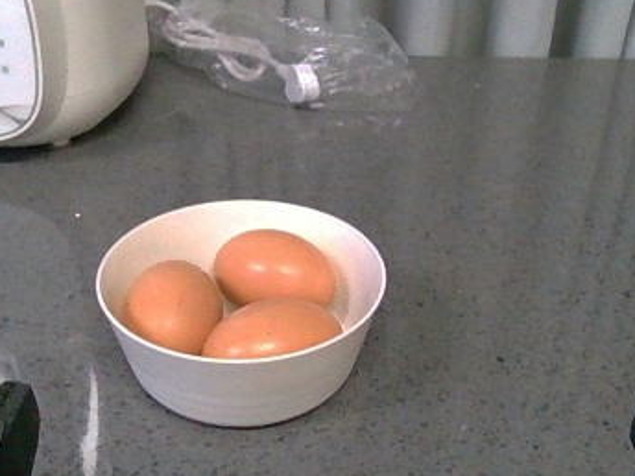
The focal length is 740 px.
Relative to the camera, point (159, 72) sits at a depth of 27 in.
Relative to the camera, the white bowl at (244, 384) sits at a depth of 10 in.
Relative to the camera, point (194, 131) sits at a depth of 22 in.
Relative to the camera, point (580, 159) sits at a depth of 21 in.
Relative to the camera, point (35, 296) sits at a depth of 14 in.
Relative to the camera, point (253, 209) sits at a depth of 14 in.
